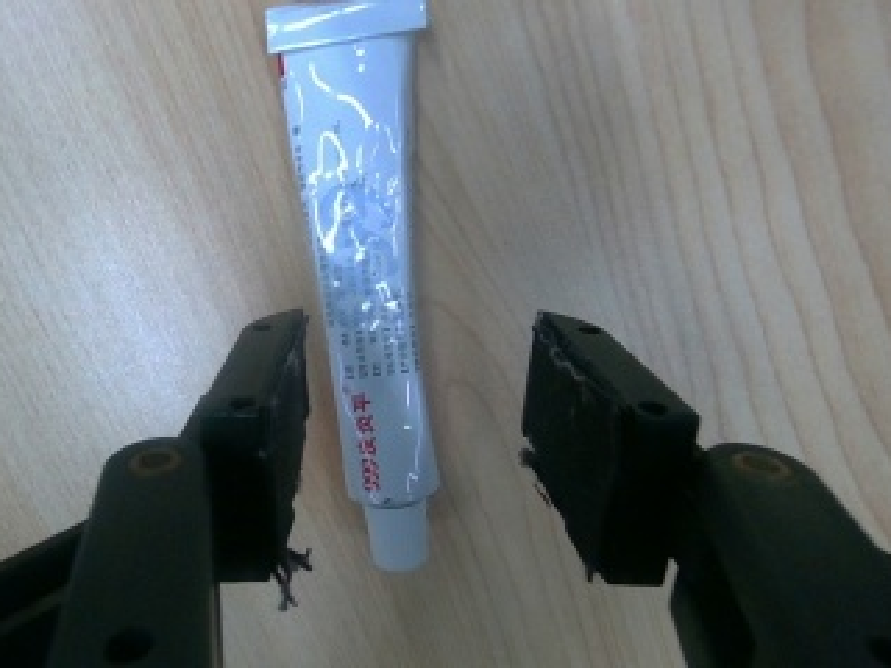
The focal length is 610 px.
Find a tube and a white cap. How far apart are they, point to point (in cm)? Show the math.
Tube: pixel (341, 43), depth ≈ 12.8 cm
White cap: pixel (396, 524), depth ≈ 13.8 cm
Gap across the image ≈ 10.6 cm
Depth gap = 13.8 − 12.8 = 1.0 cm
Total distance = √(gap across the image² + depth gap²) = √(10.6² + 1.0²) = 10.6 cm
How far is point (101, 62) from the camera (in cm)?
13.3
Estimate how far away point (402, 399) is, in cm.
13.3
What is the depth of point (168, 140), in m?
0.137
